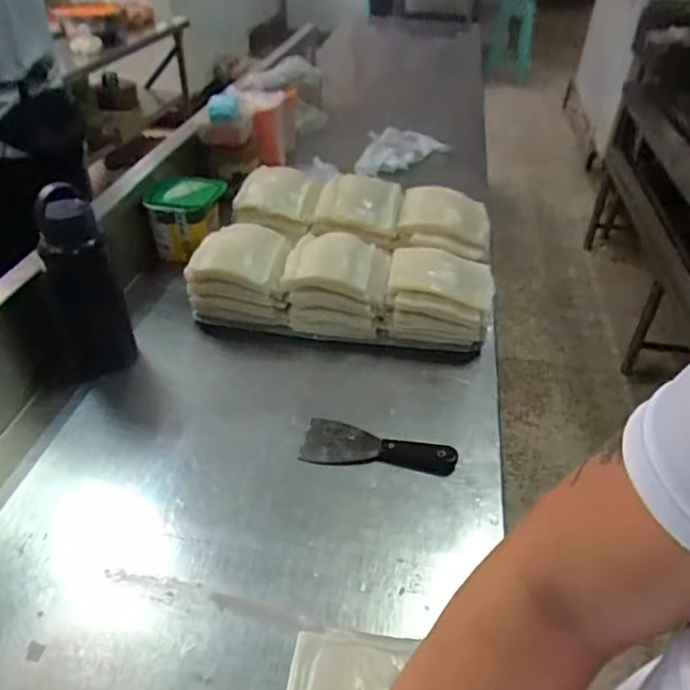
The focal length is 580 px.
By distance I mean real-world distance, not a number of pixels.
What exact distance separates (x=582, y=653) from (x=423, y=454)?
0.43 m

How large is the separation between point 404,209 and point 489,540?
2.012 feet

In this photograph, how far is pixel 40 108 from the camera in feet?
4.72

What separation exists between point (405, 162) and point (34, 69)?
0.93m

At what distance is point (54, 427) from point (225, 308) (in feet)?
0.99

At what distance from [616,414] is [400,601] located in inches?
64.67

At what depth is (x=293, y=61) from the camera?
5.380ft

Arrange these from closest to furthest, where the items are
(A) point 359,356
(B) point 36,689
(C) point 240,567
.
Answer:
1. (B) point 36,689
2. (C) point 240,567
3. (A) point 359,356

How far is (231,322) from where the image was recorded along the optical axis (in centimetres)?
94.8

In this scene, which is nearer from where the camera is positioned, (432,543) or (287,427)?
(432,543)

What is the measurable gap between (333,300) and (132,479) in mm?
381

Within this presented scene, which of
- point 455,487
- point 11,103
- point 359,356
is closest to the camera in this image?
point 455,487

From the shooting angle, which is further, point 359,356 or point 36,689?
point 359,356

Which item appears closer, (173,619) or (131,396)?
(173,619)

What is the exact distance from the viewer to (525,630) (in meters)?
0.33

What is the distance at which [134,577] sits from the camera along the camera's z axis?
62.3cm

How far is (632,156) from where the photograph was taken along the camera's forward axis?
2516 mm

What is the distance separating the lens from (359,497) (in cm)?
71.4

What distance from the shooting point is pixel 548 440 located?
1.88 metres

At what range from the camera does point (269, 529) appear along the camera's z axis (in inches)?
26.28

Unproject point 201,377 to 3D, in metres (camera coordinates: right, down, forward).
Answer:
(-0.214, 0.048, 0.862)

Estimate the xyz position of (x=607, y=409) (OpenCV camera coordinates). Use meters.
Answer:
(0.909, 0.222, 2.005)

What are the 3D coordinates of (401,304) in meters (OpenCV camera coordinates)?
(0.086, -0.062, 0.889)
